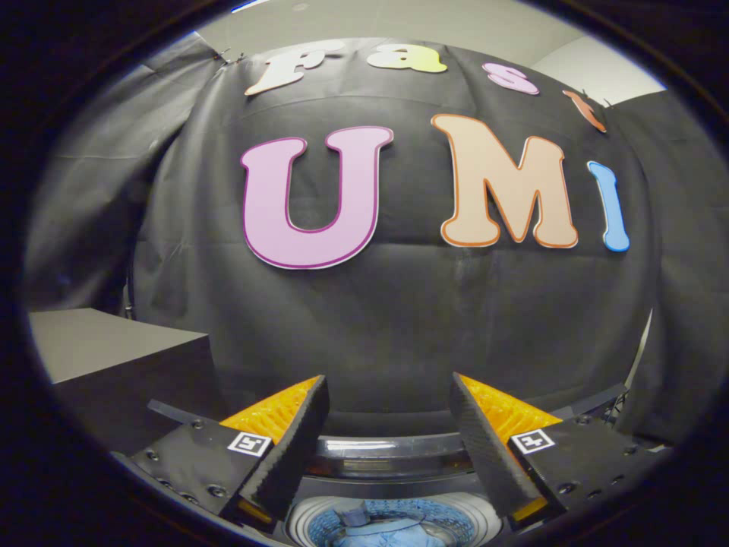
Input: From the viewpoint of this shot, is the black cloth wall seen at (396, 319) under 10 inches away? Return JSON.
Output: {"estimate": false}
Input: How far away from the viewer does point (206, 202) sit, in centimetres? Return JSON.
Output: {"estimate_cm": 43.3}
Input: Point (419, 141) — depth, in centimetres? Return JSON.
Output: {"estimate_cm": 39.1}
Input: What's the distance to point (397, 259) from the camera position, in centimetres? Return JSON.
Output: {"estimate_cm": 39.6}
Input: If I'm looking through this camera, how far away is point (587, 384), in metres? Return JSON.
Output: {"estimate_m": 0.358}
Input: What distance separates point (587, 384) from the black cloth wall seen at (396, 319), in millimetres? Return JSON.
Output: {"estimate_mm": 536}
